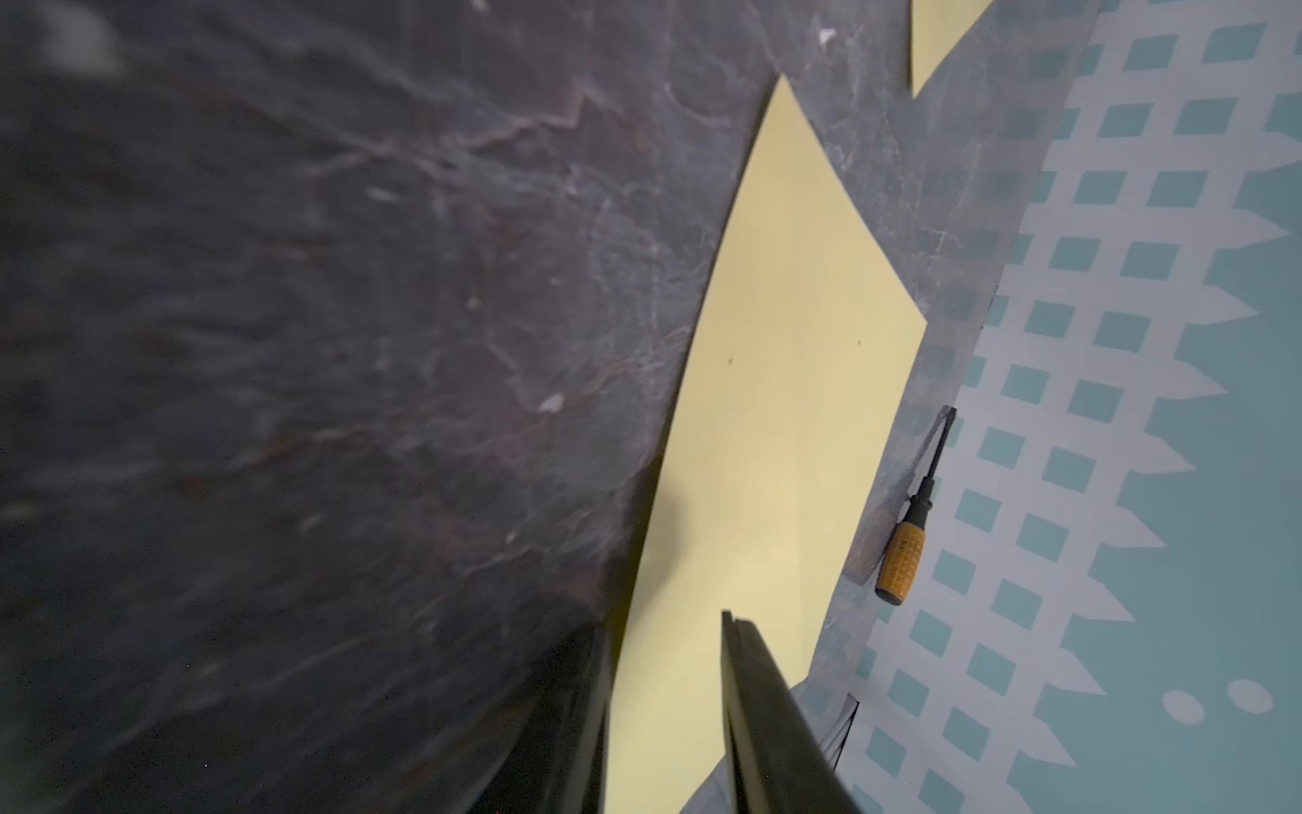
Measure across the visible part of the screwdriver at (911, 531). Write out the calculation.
Real size ≈ 16.0 cm
Endpoints: (887, 602), (953, 407)
Apparent size = sqrt((953 - 887)^2 + (602 - 407)^2) = 206 px
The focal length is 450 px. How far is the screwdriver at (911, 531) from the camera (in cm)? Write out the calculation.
Depth = focal length * real size / apparent size = 450 * 16.0 / 206 = 35.0 cm
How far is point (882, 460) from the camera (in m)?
0.249
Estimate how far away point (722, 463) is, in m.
0.115
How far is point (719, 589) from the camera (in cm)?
13.6
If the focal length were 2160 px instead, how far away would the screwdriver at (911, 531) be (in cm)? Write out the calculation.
Depth = focal length * real size / apparent size = 2160 * 16.0 / 206 = 167.8 cm
